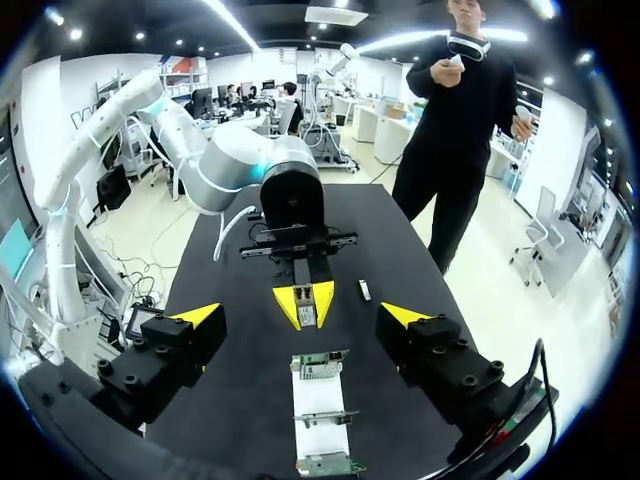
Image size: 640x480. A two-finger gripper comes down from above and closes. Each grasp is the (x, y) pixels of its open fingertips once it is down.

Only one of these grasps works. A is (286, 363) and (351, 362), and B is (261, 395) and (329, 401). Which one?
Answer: A

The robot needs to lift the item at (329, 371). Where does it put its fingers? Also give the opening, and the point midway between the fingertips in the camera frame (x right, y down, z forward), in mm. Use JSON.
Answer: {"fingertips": [[287, 367], [351, 354]], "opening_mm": 80, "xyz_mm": [14, 155, 220]}

